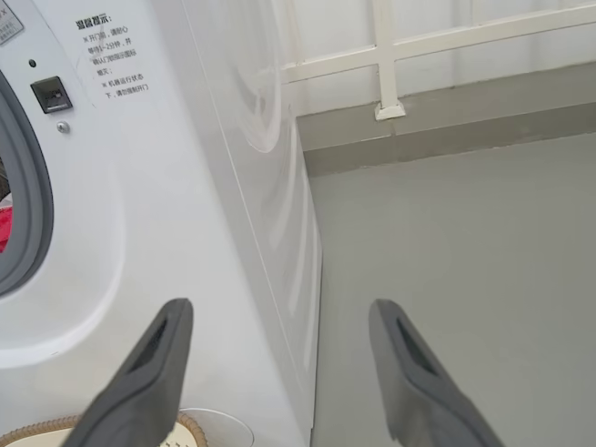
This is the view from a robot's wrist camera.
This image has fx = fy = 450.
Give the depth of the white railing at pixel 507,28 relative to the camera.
approximately 38.6 inches
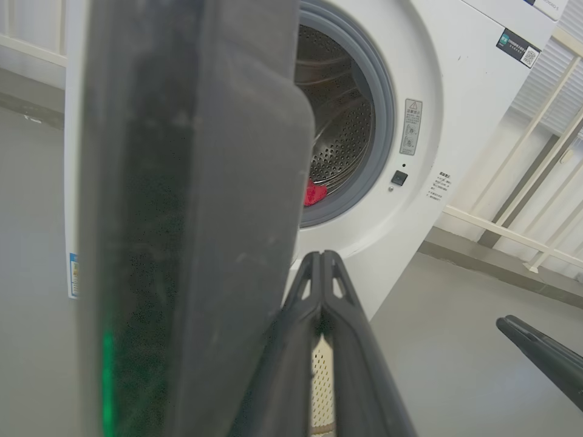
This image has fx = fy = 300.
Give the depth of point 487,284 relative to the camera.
approximately 49.0 inches
